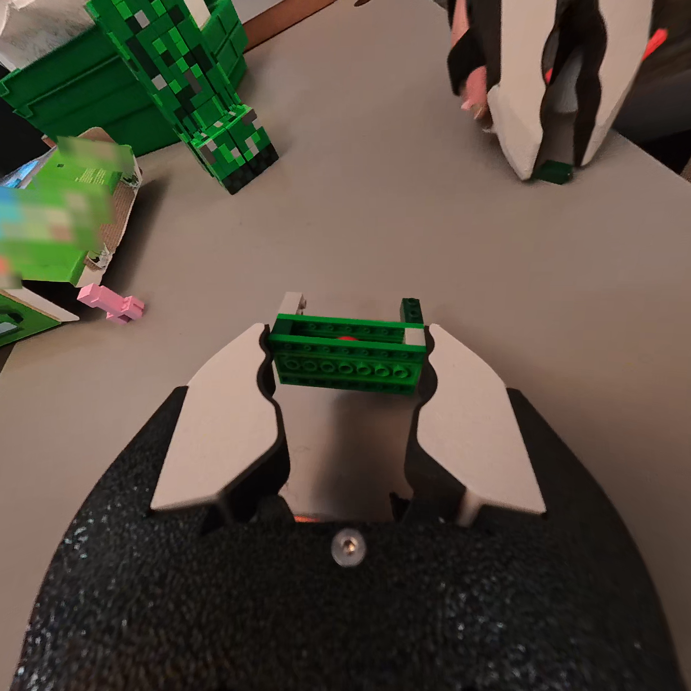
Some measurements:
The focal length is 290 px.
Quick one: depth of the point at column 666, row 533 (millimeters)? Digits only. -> 101
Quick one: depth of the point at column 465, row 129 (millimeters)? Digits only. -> 238
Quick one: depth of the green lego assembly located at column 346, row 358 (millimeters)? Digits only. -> 121
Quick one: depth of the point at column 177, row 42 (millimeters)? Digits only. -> 244
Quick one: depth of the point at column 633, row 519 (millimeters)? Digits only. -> 105
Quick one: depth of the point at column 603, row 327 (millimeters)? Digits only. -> 138
